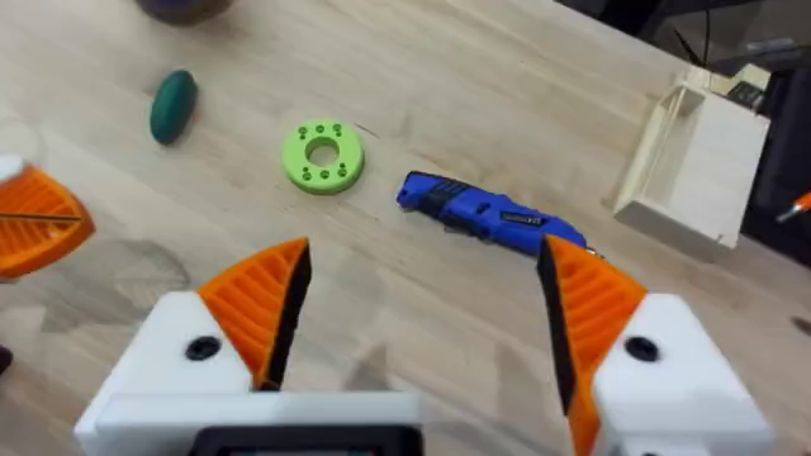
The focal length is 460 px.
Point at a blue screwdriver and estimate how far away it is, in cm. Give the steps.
Location: (493, 217)
Endpoints: (485, 239), (501, 194)
Span in the image = √((501 − 485)² + (239 − 194)²) = 48 px
Real span ≈ 5.1 cm
Distance from the camera = focal length × real span / span in the image = 460 × 5.1 / 48 = 48.9 cm
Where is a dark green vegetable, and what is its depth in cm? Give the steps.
Location: (171, 104)
Endpoints: (158, 141), (186, 71)
Span in the image = √((186 − 158)² + (141 − 71)²) = 75 px
Real span ≈ 8.9 cm
Distance from the camera = focal length × real span / span in the image = 460 × 8.9 / 75 = 54.6 cm
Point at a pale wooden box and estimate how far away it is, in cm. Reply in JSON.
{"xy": [697, 160], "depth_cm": 51.4}
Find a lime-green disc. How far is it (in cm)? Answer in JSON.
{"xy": [323, 156], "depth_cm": 53.0}
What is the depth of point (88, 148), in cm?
51.5
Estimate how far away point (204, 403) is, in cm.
10.3
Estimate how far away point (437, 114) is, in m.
0.57
